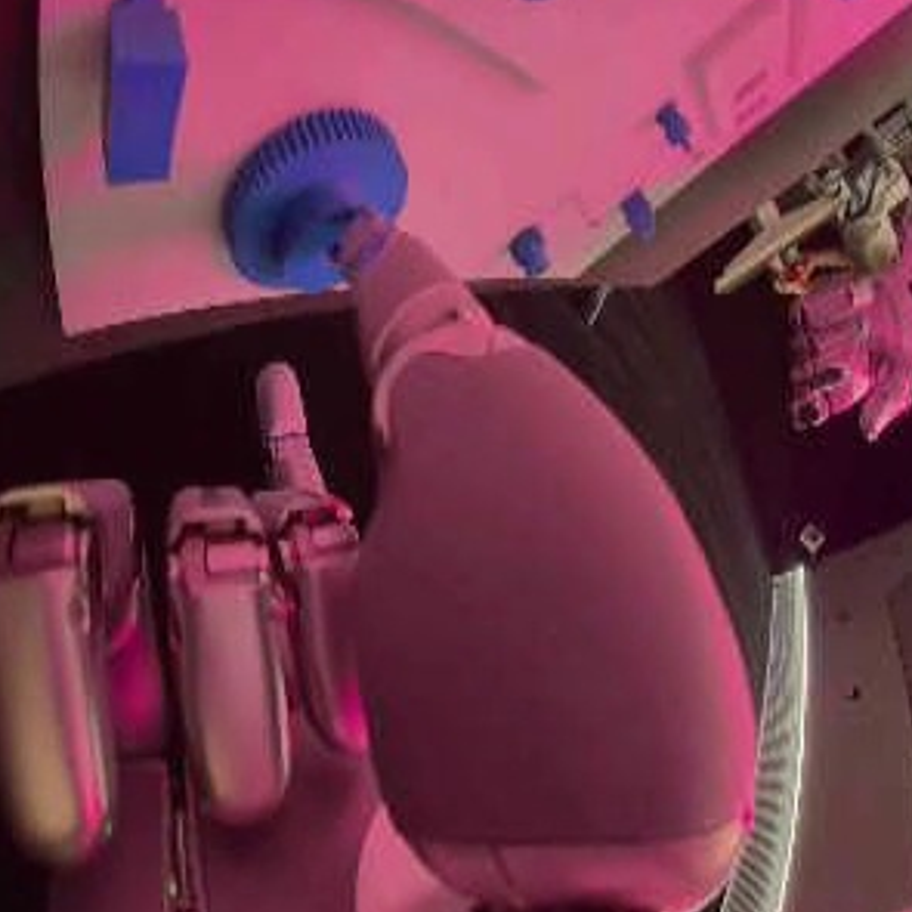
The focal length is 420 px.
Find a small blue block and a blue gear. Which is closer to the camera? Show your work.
Small blue block: pixel (143, 78), depth ~ 4.6 cm
Blue gear: pixel (313, 196), depth ~ 10.6 cm
Comparison: 4.6 < 10.6
Closer to the camera: small blue block
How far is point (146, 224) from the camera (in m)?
0.099
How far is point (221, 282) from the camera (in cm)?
14.0
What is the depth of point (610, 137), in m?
0.168
